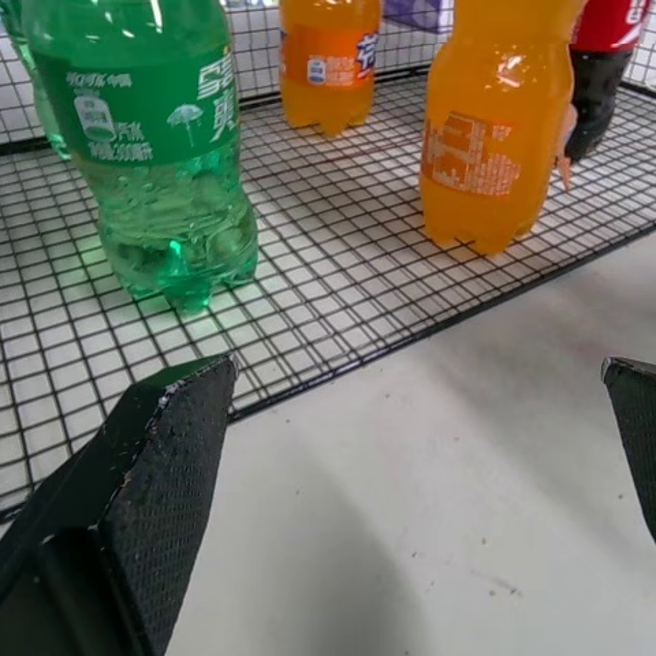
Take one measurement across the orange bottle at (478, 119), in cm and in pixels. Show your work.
Physical size ≈ 5.8 cm
Edges: (427, 113), (561, 131)
Apparent size = √((561 - 427)² + (131 - 113)²) = 135 px
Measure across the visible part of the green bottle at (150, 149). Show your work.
Physical size ≈ 5.7 cm
Edges: (74, 160), (237, 138)
Apparent size = √((237 - 74)² + (160 - 138)²) = 164 px
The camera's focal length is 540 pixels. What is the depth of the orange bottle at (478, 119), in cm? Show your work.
Distance from the camera = focal length · physical size / apparent size = 540 · 5.8 / 135 = 23.2 cm
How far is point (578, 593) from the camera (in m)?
0.142
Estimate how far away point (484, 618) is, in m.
0.137
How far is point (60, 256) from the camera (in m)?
0.253
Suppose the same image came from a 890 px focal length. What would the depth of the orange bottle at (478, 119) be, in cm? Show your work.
Distance from the camera = focal length · physical size / apparent size = 890 · 5.8 / 135 = 38.2 cm
